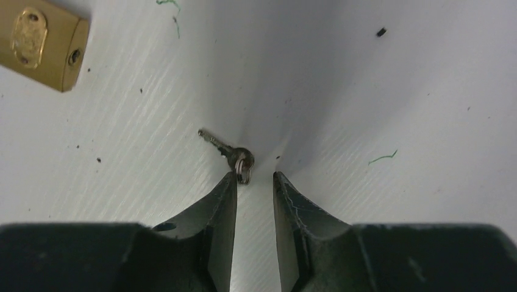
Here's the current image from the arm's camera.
After rotating the frame by 180°, which direction from the brass padlock at x=44, y=33, right or left, would you look to find the key at x=239, y=156?
Left.

Would moving the gripper right in the camera's view bring it closer to the brass padlock at x=44, y=33?
No.

